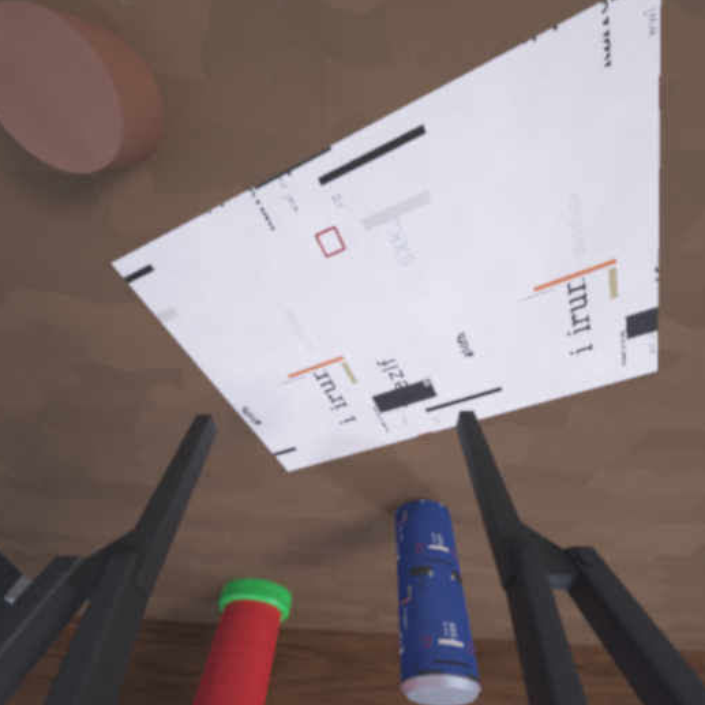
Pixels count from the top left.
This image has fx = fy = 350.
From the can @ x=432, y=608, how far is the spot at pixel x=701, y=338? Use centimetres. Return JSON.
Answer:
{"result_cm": 25.8}
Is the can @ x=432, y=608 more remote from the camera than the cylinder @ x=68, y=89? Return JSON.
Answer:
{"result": true}
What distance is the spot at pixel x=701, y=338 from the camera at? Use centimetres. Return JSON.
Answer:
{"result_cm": 21.9}
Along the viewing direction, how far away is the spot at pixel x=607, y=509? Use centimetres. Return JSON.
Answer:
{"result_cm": 32.0}
